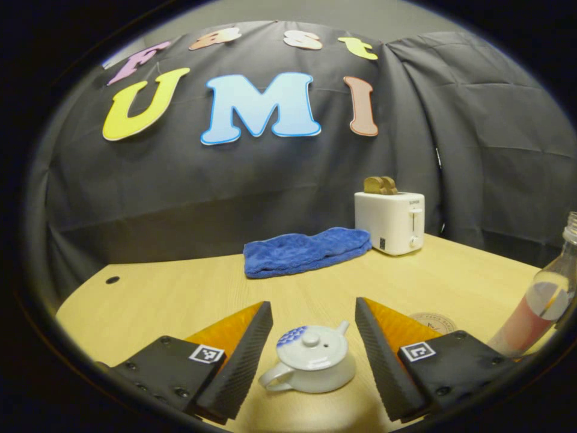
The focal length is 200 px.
<question>Could you estimate how far the spot at pixel (x=464, y=243) is from the camera?</question>
<answer>54.2 centimetres</answer>
<question>How much more depth does the spot at pixel (x=379, y=248) have than the spot at pixel (x=317, y=320)?</question>
<answer>21.4 centimetres</answer>
<question>i need the depth for the spot at pixel (x=176, y=181)</question>
<answer>48.5 centimetres</answer>
